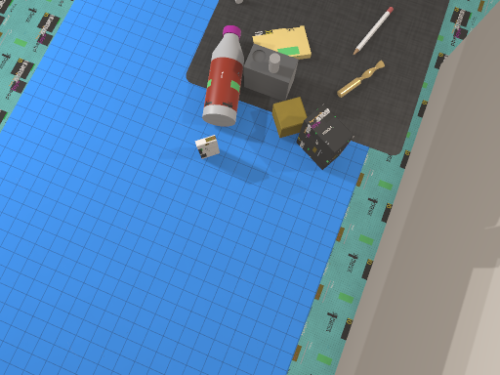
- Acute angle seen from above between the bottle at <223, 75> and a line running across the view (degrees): 83
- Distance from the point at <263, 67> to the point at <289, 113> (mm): 81
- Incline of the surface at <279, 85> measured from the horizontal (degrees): 89
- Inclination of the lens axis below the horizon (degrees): 78
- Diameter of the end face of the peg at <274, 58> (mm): 16
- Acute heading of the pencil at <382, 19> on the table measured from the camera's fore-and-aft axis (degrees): 38
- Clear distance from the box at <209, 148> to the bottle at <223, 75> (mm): 38
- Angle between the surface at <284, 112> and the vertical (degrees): 90
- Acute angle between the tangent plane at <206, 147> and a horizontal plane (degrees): 89
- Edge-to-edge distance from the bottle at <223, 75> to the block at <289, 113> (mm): 57
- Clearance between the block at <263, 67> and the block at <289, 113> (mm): 15
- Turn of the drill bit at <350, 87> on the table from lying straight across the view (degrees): 37
